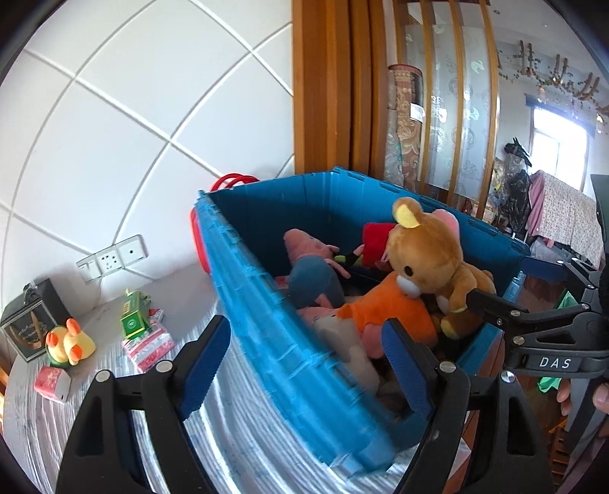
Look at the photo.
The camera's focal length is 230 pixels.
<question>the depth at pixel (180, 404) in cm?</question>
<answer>Somewhere near 6.0 cm.</answer>
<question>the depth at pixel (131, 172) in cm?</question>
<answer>Somewhere near 49.9 cm.</answer>
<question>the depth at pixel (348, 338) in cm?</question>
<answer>Somewhere near 24.0 cm.</answer>
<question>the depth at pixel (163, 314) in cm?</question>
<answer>Somewhere near 54.2 cm.</answer>
